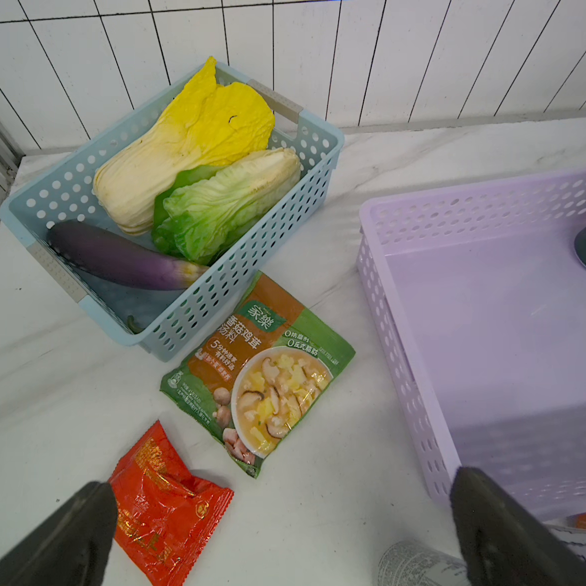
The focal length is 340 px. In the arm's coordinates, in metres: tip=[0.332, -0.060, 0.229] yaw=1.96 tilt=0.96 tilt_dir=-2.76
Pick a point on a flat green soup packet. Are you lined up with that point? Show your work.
Flat green soup packet: pixel (260, 374)
Going straight down, the gripper lands at: (262, 492)
Error right in the image ≈ -0.002 m
Error up in the image ≈ 0.094 m
Image right, in the arm's axes = (cos(yaw), sin(yaw)) = (cos(1.96), sin(1.96)) = (-0.379, 0.925)
Image up, in the arm's axes = (-sin(yaw), cos(yaw)) = (-0.925, -0.379)
Move = error right * image right + error up * image up = -0.002 * (-0.379, 0.925) + 0.094 * (-0.925, -0.379) = (-0.086, -0.037) m
Goal = tip + move = (0.332, -0.060) + (-0.086, -0.037) = (0.246, -0.097) m
Distance to move = sqrt((-0.086)^2 + (-0.037)^2) = 0.094 m
Lined up (within 0.02 m)? 0.094 >= 0.02, so no
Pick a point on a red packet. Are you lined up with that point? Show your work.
Red packet: pixel (167, 510)
Going straight down, the gripper lands at: (262, 492)
Error right in the image ≈ -0.075 m
Error up in the image ≈ -0.011 m
Image right, in the arm's axes = (cos(yaw), sin(yaw)) = (cos(1.96), sin(1.96)) = (-0.379, 0.925)
Image up, in the arm's axes = (-sin(yaw), cos(yaw)) = (-0.925, -0.379)
Move = error right * image right + error up * image up = -0.075 * (-0.379, 0.925) + (-0.011) * (-0.925, -0.379) = (0.039, -0.065) m
Goal = tip + move = (0.332, -0.060) + (0.039, -0.065) = (0.371, -0.125) m
Distance to move = sqrt(0.039^2 + (-0.065)^2) = 0.076 m
Lined up (within 0.02 m)? 0.076 >= 0.02, so no
